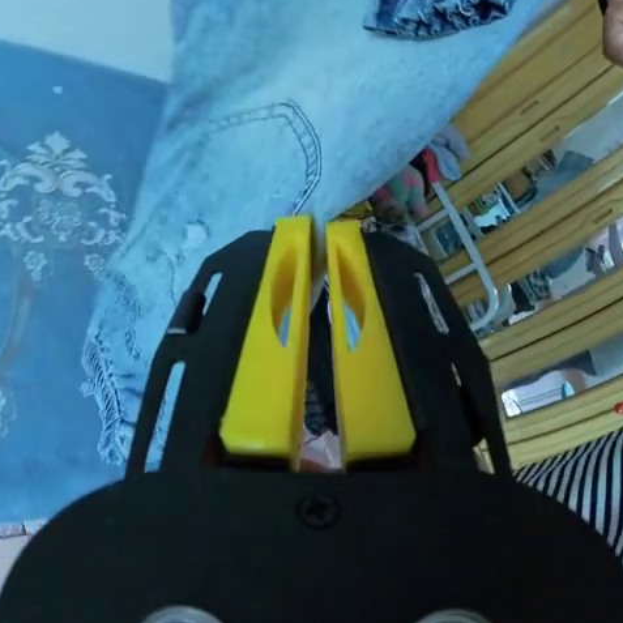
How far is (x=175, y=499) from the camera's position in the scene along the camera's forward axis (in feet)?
0.18

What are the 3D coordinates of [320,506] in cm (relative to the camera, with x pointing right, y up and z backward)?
(0.1, -3.2, -5.7)

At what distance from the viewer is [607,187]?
1.20 m

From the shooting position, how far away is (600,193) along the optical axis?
1.24 m

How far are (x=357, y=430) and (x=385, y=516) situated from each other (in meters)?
0.02

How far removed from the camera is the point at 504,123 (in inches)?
56.99

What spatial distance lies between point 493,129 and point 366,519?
1903mm

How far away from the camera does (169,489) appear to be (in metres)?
0.06

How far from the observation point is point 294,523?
5.3 centimetres

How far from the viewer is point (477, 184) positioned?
1624mm

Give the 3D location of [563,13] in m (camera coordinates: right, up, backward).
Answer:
(1.274, 1.392, -1.136)

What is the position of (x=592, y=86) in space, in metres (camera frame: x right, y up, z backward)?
(1.264, 0.922, -1.121)

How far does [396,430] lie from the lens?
7.1 cm

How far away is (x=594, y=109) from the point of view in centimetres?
113.8
